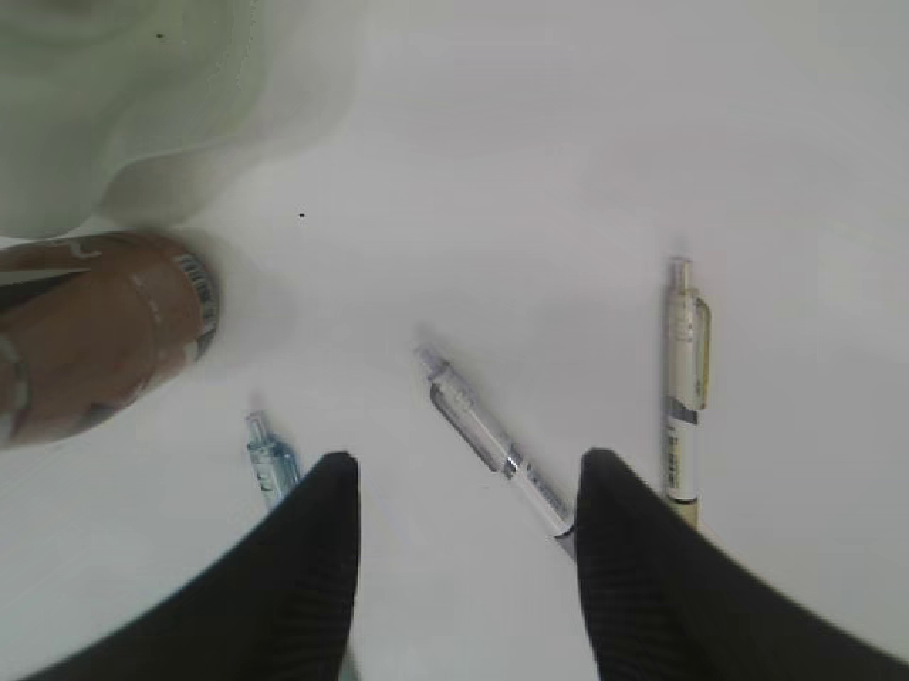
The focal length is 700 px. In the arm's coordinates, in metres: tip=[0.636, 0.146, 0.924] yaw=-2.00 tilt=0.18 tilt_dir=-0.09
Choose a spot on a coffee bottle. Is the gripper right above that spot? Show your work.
Coffee bottle: at (85, 334)
Where the gripper would land: (486, 320)
Offset right in the image ≈ -0.106 m
Offset up in the image ≈ 0.013 m (measured in the arm's xy plane; from this camera angle, the point appears below the landing spot)
Image right, in the arm's axes = (cos(yaw), sin(yaw)) = (cos(-2.00), sin(-2.00)) = (-0.416, -0.909)
Image up, in the arm's axes = (-sin(yaw), cos(yaw)) = (0.909, -0.416)
Move = offset right × image right + offset up × image up = -0.106 × (-0.416, -0.909) + 0.013 × (0.909, -0.416) = (0.056, 0.091) m
Target = tip + move = (0.636, 0.146) + (0.056, 0.091) = (0.692, 0.237) m
Length of the move = √(0.056² + 0.091²) = 0.107 m
Lined up (within 0.02 m)? 0.107 ≥ 0.02, so no
